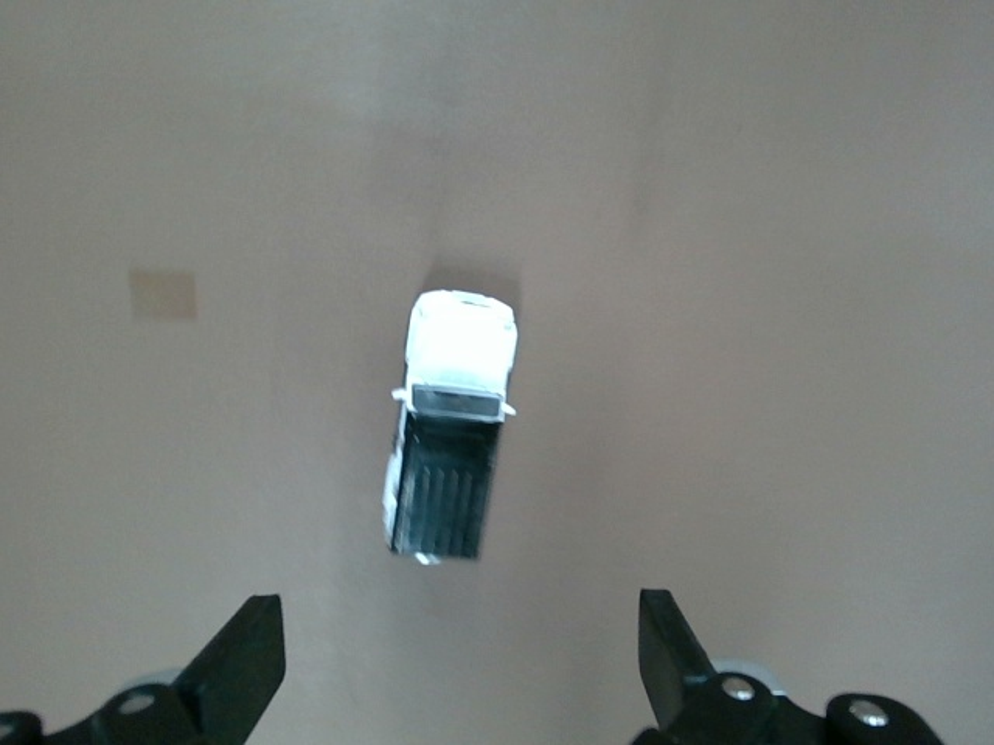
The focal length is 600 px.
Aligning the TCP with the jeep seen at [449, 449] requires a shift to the left.
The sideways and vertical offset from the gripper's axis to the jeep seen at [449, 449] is 14 mm to the left and 20 mm up.
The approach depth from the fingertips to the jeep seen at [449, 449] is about 113 mm.
